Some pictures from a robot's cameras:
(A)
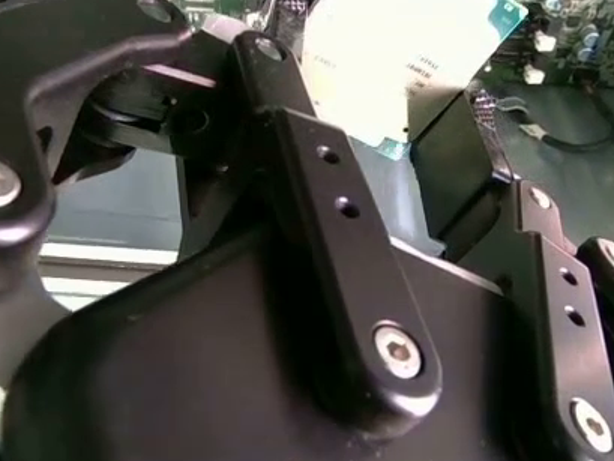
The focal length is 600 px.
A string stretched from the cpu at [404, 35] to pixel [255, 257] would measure 83 millimeters.
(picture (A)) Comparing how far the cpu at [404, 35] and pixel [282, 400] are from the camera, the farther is the cpu at [404, 35].
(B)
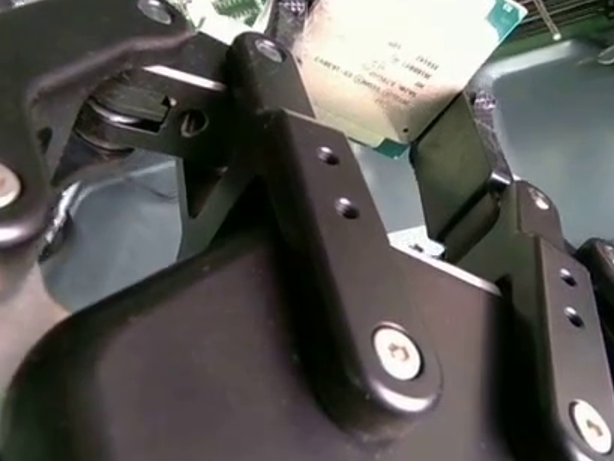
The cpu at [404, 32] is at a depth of 139 millimeters.
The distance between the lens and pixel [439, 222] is 141 millimeters.
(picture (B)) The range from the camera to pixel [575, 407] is 75 millimeters.
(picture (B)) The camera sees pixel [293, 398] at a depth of 66 millimeters.
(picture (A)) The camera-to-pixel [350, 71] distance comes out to 147 millimeters.
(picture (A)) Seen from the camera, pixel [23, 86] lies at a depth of 77 millimeters.
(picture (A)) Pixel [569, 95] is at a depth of 321 millimeters.
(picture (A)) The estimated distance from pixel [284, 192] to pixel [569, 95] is 287 millimeters.
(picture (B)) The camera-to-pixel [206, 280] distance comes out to 73 millimeters.
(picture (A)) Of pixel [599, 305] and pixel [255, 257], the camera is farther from pixel [599, 305].
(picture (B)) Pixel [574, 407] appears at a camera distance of 75 millimeters.
